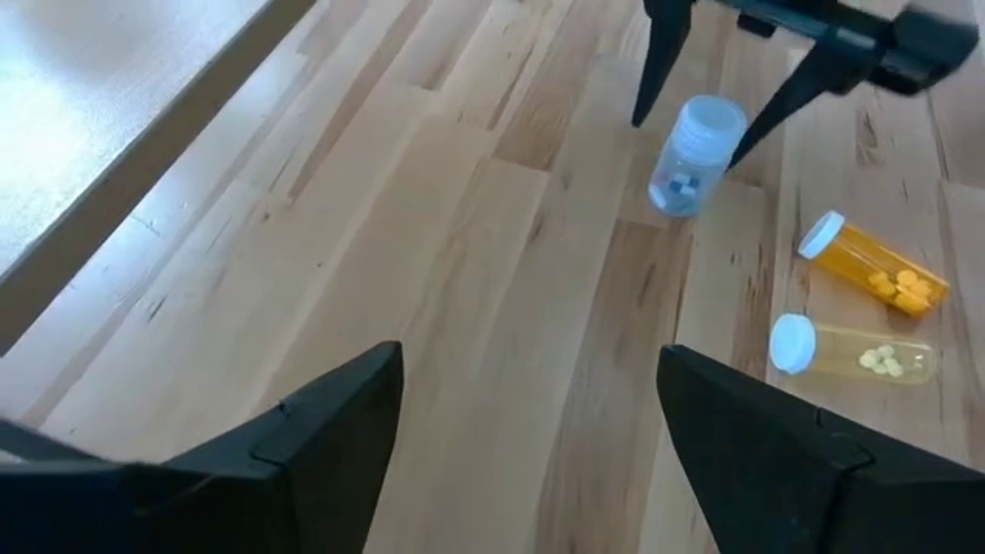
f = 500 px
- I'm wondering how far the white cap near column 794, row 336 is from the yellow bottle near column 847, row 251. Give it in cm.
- 6.3 centimeters
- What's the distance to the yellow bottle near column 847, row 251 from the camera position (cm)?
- 25.2 centimeters
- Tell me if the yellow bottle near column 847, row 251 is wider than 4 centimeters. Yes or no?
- No
